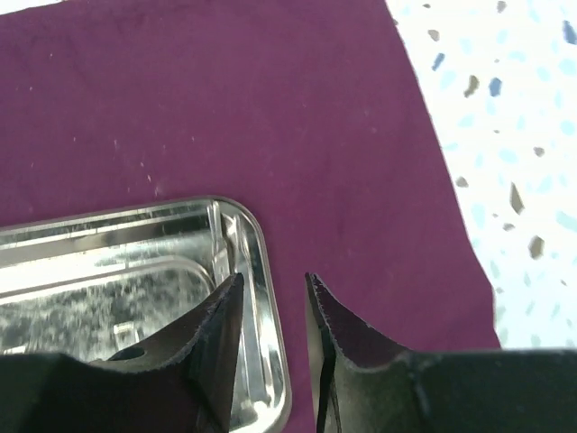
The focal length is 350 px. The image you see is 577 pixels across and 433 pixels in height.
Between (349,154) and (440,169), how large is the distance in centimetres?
7.4

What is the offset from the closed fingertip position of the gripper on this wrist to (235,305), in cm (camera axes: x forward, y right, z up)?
(-3.2, -1.1, -0.4)

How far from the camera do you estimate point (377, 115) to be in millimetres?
252

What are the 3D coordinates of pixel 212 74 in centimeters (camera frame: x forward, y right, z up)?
(22.5, -5.3, 9.3)

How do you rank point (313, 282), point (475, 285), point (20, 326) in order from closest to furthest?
point (313, 282)
point (20, 326)
point (475, 285)

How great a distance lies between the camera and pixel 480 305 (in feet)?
0.90

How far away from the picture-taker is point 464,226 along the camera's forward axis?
27.1 cm

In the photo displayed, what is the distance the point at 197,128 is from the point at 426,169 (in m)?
0.17

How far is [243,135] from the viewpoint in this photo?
0.23 meters

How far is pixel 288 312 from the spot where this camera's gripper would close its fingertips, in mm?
99

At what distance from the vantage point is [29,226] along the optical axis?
0.661ft

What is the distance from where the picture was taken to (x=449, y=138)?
267 millimetres

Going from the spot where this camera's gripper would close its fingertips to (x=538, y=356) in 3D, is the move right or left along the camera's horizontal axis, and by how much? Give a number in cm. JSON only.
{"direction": "right", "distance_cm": 3.2}

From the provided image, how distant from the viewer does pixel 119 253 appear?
0.21m

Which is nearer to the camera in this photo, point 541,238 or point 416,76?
point 416,76

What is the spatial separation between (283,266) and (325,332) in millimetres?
154

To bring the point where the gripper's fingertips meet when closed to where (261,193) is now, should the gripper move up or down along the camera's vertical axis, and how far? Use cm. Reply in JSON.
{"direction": "up", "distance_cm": 4.2}

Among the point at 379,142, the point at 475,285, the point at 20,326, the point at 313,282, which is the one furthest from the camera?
the point at 475,285

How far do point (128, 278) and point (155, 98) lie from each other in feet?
0.37

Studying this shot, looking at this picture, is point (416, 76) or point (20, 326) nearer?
point (20, 326)

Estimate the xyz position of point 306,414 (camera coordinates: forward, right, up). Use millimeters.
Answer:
(242, 8, -135)

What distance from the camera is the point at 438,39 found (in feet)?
0.87

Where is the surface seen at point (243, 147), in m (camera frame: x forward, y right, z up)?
(0.231, -0.033, 0.047)

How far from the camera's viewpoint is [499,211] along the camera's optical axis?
0.28 metres

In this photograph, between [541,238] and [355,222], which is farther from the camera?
[541,238]

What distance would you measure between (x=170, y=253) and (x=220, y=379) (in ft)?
0.47

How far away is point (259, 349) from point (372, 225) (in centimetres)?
11.6
